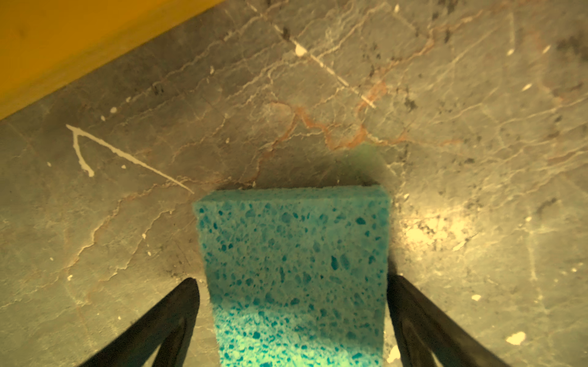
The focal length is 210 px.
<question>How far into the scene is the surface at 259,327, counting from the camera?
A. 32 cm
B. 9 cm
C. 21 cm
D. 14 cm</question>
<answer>B</answer>
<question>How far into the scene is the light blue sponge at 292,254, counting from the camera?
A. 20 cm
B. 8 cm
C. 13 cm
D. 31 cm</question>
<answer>B</answer>
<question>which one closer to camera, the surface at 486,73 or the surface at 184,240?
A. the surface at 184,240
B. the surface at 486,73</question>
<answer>B</answer>
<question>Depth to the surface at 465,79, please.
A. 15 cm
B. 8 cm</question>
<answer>B</answer>
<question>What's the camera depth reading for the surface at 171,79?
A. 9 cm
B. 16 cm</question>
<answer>A</answer>
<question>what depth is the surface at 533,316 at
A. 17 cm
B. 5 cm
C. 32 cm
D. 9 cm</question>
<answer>D</answer>
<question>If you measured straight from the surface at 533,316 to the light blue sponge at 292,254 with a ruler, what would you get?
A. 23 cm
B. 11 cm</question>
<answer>B</answer>
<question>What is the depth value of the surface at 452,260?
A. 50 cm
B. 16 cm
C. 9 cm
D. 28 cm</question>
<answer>C</answer>
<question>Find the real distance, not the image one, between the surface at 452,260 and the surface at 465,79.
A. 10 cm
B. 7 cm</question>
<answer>B</answer>
